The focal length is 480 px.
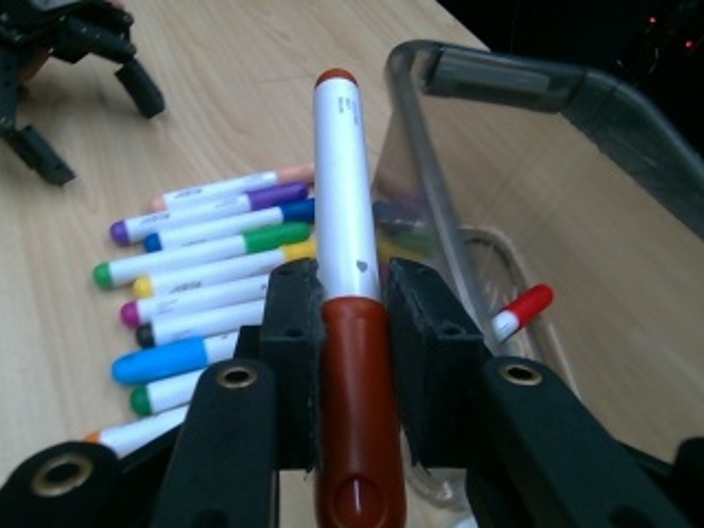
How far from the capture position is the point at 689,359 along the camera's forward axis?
259mm

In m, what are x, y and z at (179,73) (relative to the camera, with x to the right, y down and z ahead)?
(-0.150, -0.165, 0.401)

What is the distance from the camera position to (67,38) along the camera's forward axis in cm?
29.4

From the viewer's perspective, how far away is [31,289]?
0.826ft

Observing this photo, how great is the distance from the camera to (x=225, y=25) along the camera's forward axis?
1.530 feet

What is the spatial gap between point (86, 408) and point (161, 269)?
0.275 ft

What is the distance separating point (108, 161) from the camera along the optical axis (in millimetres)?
322

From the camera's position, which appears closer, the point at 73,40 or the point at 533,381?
the point at 533,381

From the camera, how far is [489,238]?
376 mm

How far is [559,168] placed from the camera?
0.331 m

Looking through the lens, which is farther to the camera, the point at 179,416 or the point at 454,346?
the point at 179,416

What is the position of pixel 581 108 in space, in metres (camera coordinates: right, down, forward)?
(0.141, -0.096, 0.307)

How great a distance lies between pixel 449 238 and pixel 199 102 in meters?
0.291

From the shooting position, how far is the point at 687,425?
0.258 metres

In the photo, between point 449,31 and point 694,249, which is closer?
point 694,249

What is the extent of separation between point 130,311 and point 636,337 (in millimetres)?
285

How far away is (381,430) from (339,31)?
0.516m
